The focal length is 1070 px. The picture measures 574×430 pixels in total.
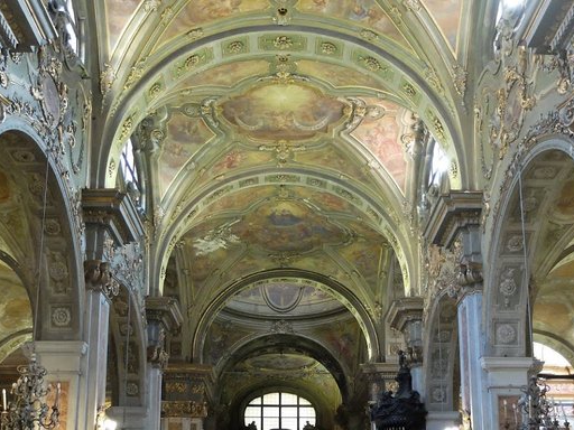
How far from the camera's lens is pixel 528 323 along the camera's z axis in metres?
17.8

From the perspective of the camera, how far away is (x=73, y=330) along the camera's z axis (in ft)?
56.5

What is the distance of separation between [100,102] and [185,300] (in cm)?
1398

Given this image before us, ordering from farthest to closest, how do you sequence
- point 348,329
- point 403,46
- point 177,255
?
point 348,329
point 177,255
point 403,46

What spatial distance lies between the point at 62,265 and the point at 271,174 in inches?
426

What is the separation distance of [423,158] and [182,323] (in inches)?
414

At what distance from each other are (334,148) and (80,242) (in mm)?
9691

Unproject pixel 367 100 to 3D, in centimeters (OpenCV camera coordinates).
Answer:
(175, -250, 2334)

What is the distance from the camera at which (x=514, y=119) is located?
52.7 feet

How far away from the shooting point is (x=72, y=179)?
17.1 m

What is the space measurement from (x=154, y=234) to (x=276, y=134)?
12.3 ft

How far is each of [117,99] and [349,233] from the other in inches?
514

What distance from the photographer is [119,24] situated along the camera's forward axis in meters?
18.8

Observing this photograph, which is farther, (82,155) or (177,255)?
(177,255)

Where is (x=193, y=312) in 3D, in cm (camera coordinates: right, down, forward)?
(-283, 296, 3232)

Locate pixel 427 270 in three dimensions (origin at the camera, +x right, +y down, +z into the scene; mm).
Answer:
(3058, 1206, 23304)

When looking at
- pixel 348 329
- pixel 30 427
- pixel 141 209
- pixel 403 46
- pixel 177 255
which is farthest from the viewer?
pixel 348 329

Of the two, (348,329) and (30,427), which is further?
(348,329)

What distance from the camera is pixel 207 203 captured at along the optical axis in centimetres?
2705

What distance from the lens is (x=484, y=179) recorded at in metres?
18.1

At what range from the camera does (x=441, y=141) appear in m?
19.8

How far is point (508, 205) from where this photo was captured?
53.9ft
